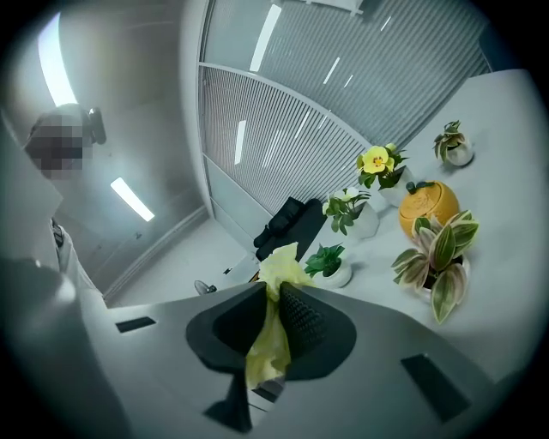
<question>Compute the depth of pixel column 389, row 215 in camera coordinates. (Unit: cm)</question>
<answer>25.5</answer>
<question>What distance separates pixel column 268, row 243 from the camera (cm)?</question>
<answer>151.5</answer>
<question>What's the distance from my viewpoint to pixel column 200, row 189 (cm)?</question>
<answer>284.1</answer>
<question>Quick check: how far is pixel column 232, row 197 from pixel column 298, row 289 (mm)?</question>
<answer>1980</answer>
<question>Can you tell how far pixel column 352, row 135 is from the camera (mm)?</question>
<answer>530</answer>
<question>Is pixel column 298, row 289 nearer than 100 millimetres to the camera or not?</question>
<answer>yes</answer>
